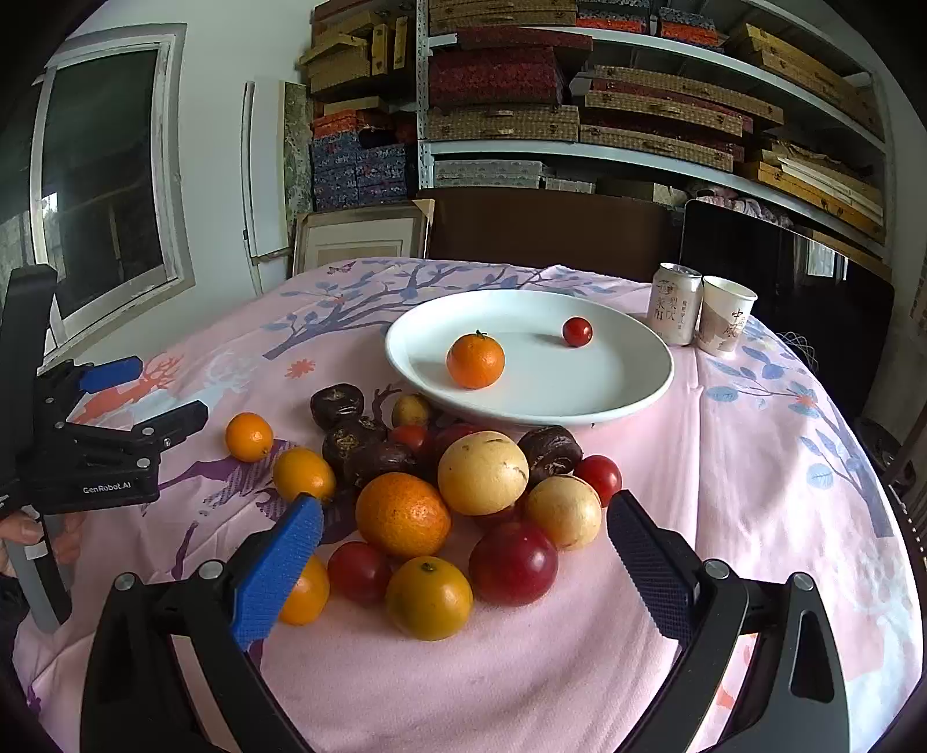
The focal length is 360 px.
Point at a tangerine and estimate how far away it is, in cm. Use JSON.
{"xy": [475, 359], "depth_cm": 26.5}
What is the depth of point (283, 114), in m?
1.03
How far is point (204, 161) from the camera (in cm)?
84.6
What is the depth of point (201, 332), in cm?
41.3
